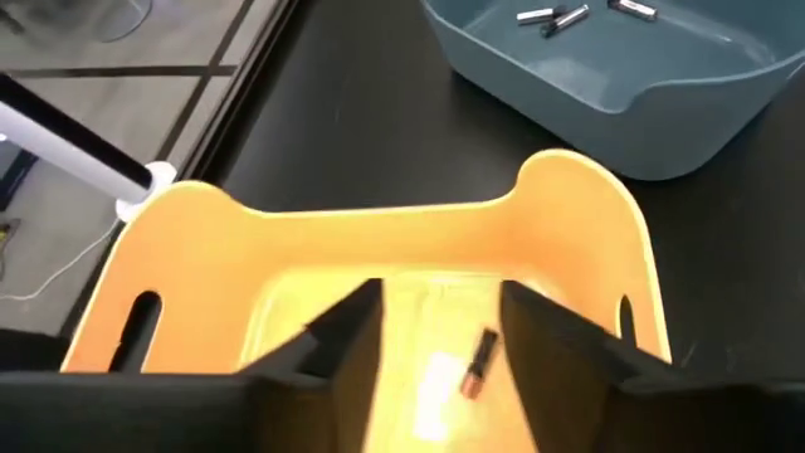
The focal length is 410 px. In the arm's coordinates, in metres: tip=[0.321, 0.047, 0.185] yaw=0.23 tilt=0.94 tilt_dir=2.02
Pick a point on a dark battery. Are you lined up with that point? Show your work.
Dark battery: at (478, 365)
Going straight down, the gripper lands at: (503, 404)
Gap right in the picture ≈ -0.012 m
Gap up in the picture ≈ 0.022 m
Picture right, in the arm's axes = (cos(yaw), sin(yaw)) = (cos(0.23), sin(0.23)) = (0.974, 0.228)
Picture up, in the arm's axes = (-sin(yaw), cos(yaw)) = (-0.228, 0.974)
Move = gap right · picture right + gap up · picture up = -0.012 · (0.974, 0.228) + 0.022 · (-0.228, 0.974) = (-0.017, 0.019) m
New position = tip + move = (0.321, 0.047) + (-0.017, 0.019) = (0.304, 0.066) m
Length of the move = √((-0.017)² + 0.019²) = 0.025 m
Lined up (within 0.02 m)? 0.025 ≥ 0.02, so no
